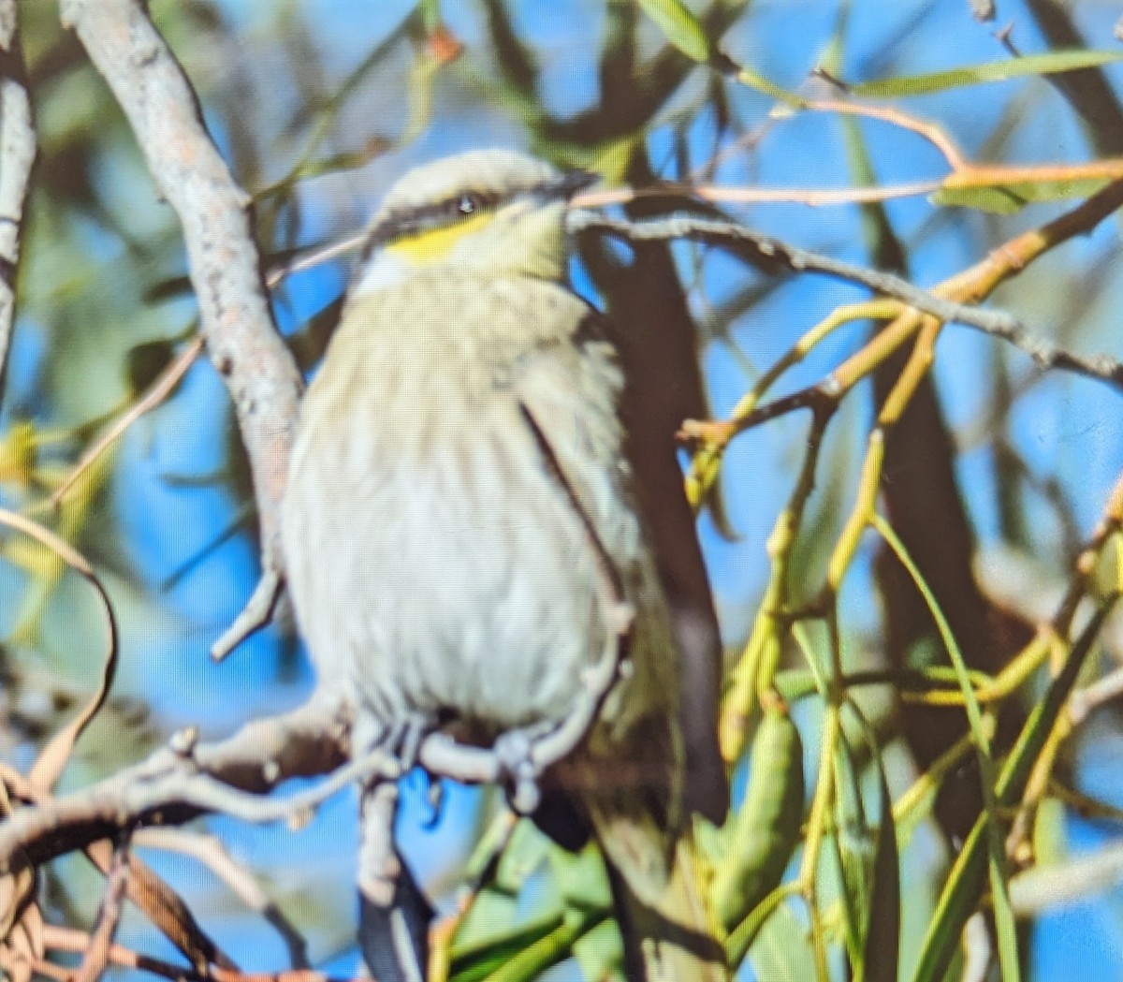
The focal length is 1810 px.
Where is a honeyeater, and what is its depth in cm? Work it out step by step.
Pixel: (502, 532)
Endpoints: (395, 189), (648, 981)
Size in the image = √((648 - 395)² + (981 - 189)²) = 831 px
Real size ≈ 14.2 cm
Distance = focal length × real size / size in the image = 1810 × 14.2 / 831 = 30.9 cm
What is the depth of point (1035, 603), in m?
0.315
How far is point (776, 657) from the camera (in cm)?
31.3
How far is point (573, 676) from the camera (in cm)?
30.7
